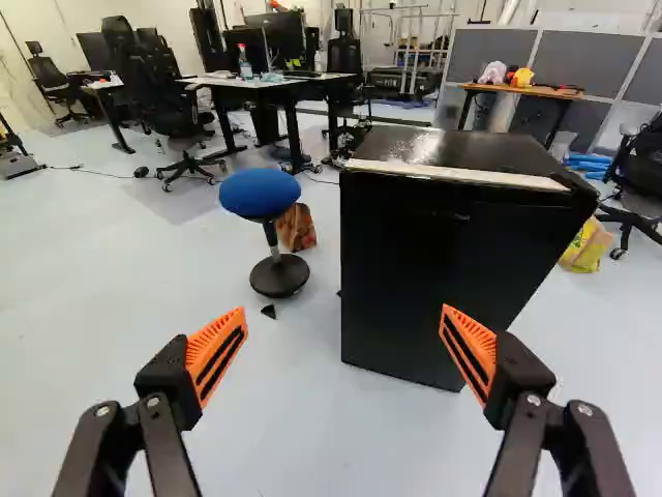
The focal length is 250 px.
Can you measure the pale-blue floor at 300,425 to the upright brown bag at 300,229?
0.96 m
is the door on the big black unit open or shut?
shut
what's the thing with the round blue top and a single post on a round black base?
a stool
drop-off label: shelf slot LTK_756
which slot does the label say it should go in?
It should go in shelf slot LTK_756.
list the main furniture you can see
desks, office chairs, stool, mini fridge, grey partitions
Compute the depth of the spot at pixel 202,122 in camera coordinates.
2.05 m
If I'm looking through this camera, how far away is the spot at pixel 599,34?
1.95 m
